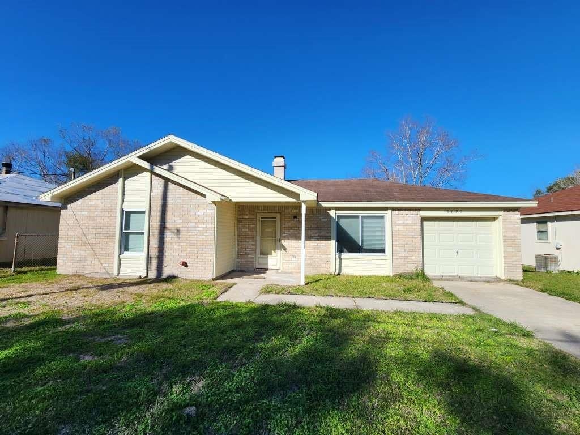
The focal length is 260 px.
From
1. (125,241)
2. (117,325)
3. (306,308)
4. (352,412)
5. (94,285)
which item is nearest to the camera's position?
(352,412)

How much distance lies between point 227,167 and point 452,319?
765 centimetres

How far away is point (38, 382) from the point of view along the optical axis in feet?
9.04

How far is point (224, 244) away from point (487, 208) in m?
9.29

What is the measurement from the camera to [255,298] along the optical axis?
6.17 m

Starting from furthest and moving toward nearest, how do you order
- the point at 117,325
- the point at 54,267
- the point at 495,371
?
the point at 54,267
the point at 117,325
the point at 495,371

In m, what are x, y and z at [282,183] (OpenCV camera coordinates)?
(-0.24, -1.08, 8.20)

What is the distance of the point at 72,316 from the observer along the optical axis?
4820 mm

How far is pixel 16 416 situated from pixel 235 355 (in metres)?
2.03

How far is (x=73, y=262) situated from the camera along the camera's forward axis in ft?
28.3

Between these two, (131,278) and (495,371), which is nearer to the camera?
(495,371)

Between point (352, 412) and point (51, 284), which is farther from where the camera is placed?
point (51, 284)

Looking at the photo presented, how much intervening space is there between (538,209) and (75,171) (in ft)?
118

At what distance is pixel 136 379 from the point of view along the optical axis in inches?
111

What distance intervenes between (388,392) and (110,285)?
301 inches

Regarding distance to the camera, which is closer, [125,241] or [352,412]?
[352,412]

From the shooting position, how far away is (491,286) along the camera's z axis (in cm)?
795

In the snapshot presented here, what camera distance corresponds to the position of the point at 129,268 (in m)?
8.44

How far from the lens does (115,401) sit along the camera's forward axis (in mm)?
2459

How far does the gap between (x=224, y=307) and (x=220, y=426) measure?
3.35m

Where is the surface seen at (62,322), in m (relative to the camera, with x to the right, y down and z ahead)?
(-4.01, 1.84, 4.51)

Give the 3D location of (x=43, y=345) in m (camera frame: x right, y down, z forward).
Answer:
(-3.40, 1.77, 3.54)

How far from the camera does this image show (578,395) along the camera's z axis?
2.70 m
